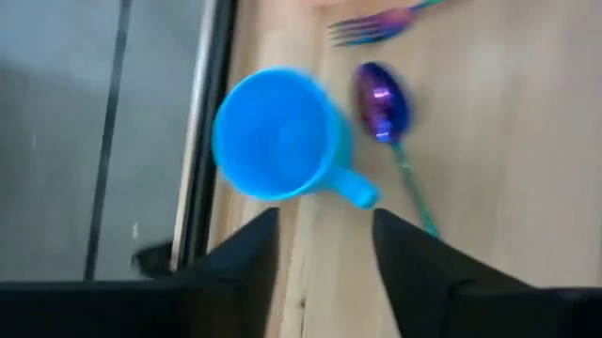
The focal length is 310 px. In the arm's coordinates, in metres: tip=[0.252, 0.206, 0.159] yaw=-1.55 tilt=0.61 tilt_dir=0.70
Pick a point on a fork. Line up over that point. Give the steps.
Fork: at (372, 28)
Spot straight below the gripper: (393, 214)
Gap right in the image ~ -0.010 m
Gap up in the image ~ 0.159 m
Image right, in the arm's axes = (cos(yaw), sin(yaw)) = (cos(-1.55), sin(-1.55)) = (0.021, -1.000)
Image up, in the arm's axes = (-sin(yaw), cos(yaw)) = (1.000, 0.021)
Move = gap right * image right + gap up * image up = -0.010 * (0.021, -1.000) + 0.159 * (1.000, 0.021) = (0.159, 0.013) m
New position = tip + move = (0.252, 0.206) + (0.159, 0.013) = (0.411, 0.219) m
Distance to move = sqrt(0.159**2 + 0.013**2) = 0.160 m
Lined up already (within 0.02 m)? 0.160 >= 0.02, so no
